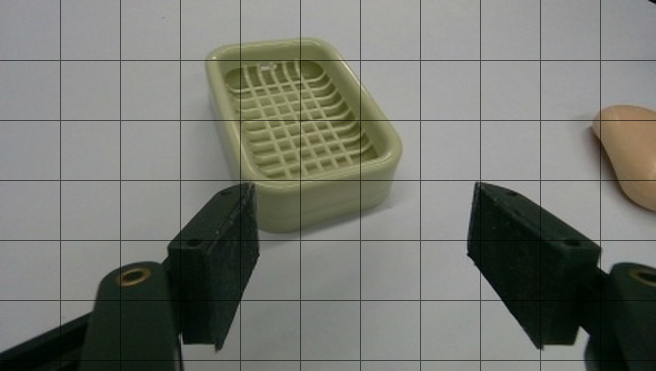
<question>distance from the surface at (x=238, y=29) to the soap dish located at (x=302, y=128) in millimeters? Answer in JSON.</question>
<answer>{"estimate_mm": 143}</answer>
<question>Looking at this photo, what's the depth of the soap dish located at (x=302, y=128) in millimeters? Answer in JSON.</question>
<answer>{"estimate_mm": 198}</answer>
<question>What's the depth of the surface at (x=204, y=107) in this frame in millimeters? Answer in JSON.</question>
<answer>{"estimate_mm": 219}</answer>
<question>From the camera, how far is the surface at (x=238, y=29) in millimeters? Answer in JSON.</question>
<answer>{"estimate_mm": 282}</answer>
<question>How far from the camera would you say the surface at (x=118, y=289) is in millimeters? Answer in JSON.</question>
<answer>{"estimate_mm": 63}</answer>
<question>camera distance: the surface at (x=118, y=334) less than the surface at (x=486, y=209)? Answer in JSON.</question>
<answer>{"estimate": true}</answer>
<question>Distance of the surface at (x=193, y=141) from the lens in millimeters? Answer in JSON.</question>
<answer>{"estimate_mm": 200}</answer>
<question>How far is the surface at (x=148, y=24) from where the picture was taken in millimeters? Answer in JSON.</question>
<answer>{"estimate_mm": 272}</answer>
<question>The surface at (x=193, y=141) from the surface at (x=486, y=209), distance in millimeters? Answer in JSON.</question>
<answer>{"estimate_mm": 167}</answer>
